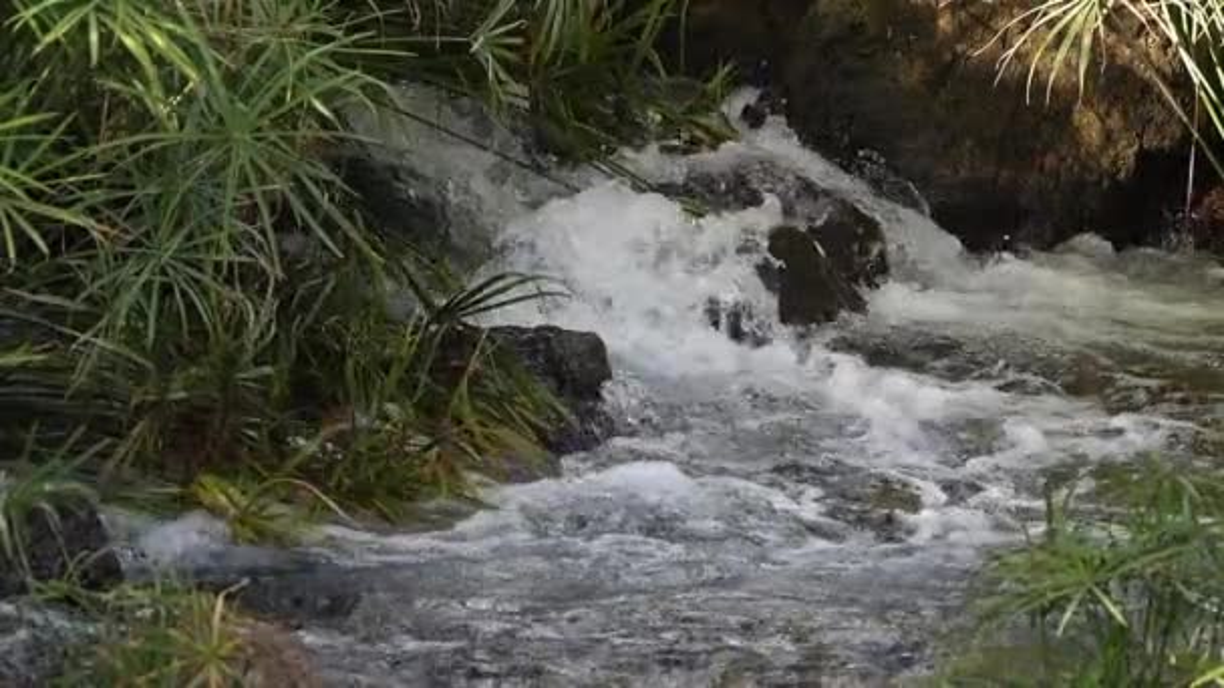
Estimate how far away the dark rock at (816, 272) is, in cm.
1090.1
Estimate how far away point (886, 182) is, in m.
12.29
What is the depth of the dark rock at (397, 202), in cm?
1006.2
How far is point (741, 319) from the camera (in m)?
10.48
